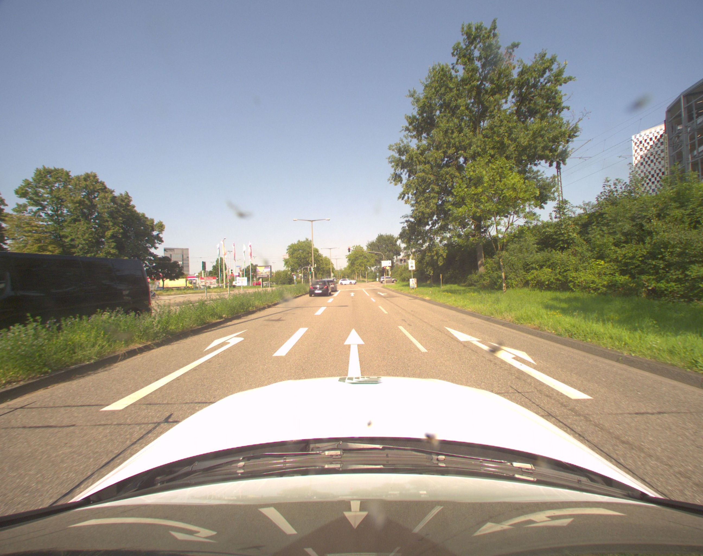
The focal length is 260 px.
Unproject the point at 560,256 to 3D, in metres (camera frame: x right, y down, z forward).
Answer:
(13.16, -1.28, 16.95)

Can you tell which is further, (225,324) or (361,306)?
(361,306)

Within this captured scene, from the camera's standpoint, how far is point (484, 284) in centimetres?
2199

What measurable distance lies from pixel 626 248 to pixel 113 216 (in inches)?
2565

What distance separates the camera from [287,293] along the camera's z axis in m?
18.2

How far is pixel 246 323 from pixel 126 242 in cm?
6129

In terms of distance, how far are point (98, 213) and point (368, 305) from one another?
5811 centimetres

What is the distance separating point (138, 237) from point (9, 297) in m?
66.2

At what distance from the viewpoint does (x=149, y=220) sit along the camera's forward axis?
58498 millimetres

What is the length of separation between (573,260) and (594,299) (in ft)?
13.9

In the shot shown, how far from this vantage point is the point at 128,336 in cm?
578

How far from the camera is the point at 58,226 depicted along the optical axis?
44849mm

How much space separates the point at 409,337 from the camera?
678 centimetres

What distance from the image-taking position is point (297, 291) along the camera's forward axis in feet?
77.1

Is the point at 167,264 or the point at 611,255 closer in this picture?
the point at 611,255

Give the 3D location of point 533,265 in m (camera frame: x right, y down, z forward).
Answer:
(11.69, -0.69, 17.39)

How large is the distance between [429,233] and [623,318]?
19170 millimetres

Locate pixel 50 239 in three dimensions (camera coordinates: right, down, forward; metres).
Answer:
(-51.57, -6.11, 44.27)

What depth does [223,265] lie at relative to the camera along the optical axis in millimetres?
63596

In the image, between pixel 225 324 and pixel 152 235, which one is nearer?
pixel 225 324

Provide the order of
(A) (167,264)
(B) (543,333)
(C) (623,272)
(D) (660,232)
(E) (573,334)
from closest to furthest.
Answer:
1. (E) (573,334)
2. (B) (543,333)
3. (D) (660,232)
4. (C) (623,272)
5. (A) (167,264)

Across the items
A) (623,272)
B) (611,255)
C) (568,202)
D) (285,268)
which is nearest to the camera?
(623,272)

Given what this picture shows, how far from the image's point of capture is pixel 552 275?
47.1 feet
